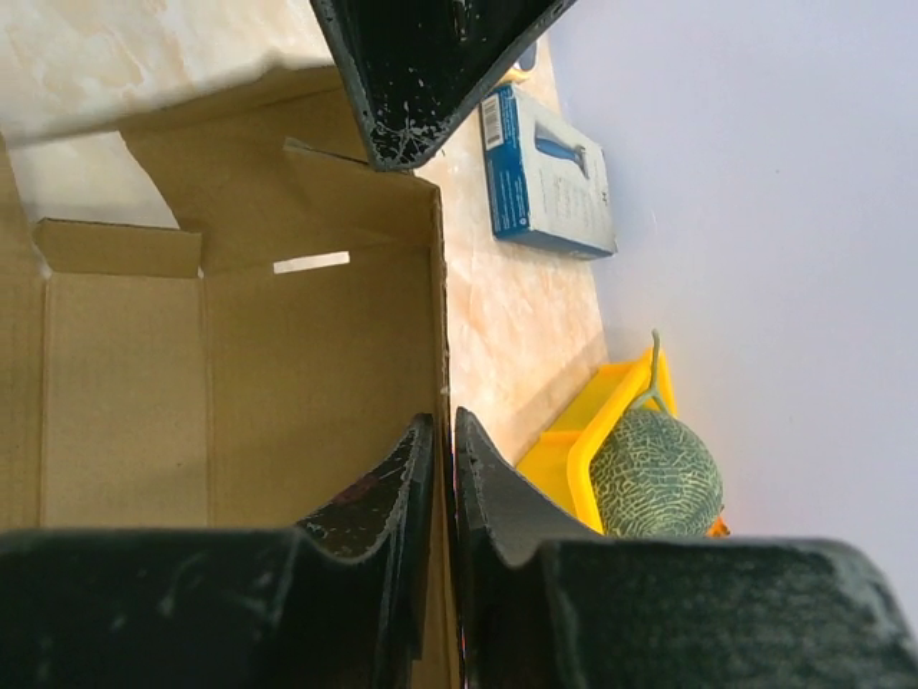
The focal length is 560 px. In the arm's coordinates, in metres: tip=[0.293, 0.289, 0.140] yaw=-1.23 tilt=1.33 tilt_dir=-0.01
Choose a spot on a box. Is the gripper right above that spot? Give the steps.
Box: at (547, 171)
Going straight down, the gripper lands at: (283, 439)
Offset right in the image ≈ 0.243 m
Offset up in the image ≈ 0.237 m
Image right, in the arm's axes = (cos(yaw), sin(yaw)) = (cos(-1.23), sin(-1.23)) = (0.334, -0.942)
Image up, in the arm's axes = (-sin(yaw), cos(yaw)) = (0.942, 0.334)
Move = offset right × image right + offset up × image up = 0.243 × (0.334, -0.942) + 0.237 × (0.942, 0.334) = (0.304, -0.150) m
New position = tip + move = (0.293, 0.289) + (0.304, -0.150) = (0.597, 0.139) m
Length of the move = √(0.304² + (-0.150)²) = 0.339 m
Lined up (within 0.02 m)? 0.339 ≥ 0.02, so no
